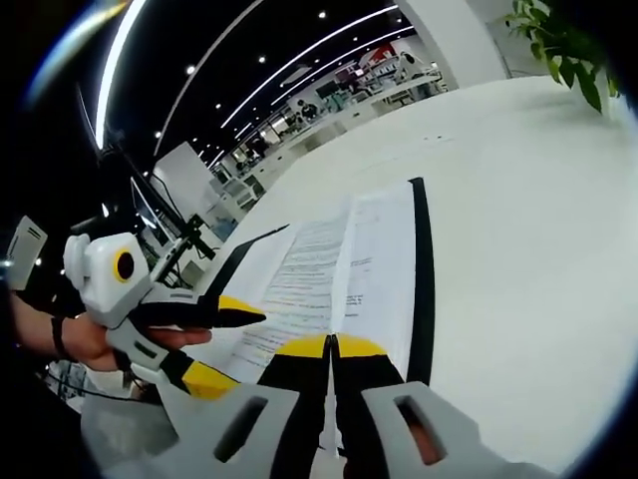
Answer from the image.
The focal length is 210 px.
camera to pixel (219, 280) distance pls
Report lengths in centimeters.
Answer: about 44.0 cm
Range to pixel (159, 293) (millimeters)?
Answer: about 161 mm
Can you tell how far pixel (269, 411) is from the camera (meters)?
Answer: about 0.046 m
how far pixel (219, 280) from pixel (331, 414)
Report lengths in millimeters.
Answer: about 420 mm
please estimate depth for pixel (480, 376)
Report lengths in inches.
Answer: about 3.2 in
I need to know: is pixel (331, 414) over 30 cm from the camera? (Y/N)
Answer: N
